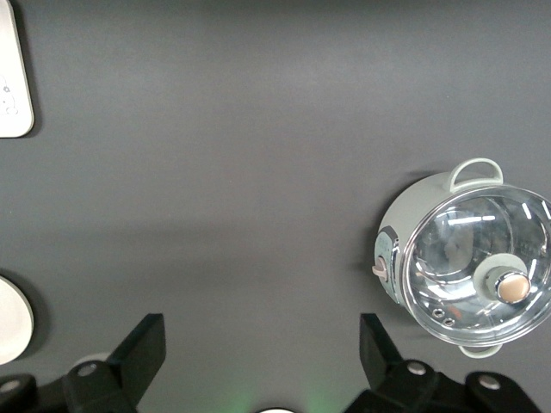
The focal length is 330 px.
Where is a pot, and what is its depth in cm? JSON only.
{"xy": [463, 254], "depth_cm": 55.3}
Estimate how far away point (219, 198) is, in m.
0.571
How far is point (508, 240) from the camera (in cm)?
51.9
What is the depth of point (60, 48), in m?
0.516
